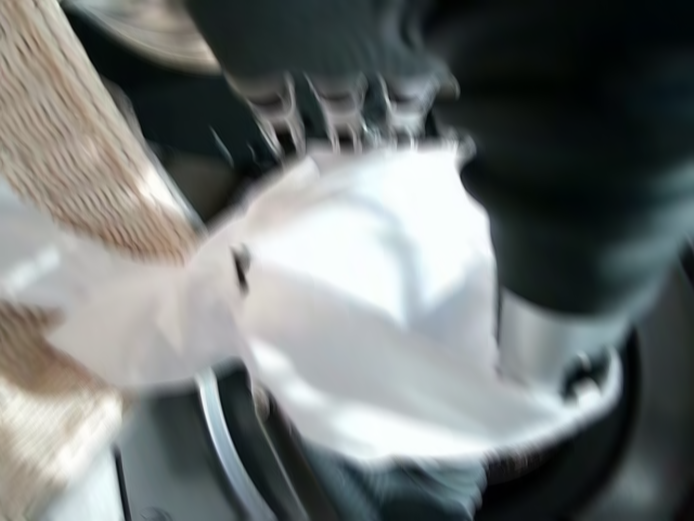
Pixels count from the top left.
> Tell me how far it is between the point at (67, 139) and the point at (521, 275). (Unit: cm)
24.9cm
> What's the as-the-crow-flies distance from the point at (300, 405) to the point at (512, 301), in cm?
6.2cm
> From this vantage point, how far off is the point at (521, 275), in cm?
6.7cm
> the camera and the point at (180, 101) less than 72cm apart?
yes
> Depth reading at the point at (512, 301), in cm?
7.1cm
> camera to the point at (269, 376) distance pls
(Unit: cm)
10.3cm
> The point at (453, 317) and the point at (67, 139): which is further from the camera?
the point at (67, 139)
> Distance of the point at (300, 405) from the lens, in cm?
9.6cm
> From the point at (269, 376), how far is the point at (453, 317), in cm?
6.5cm
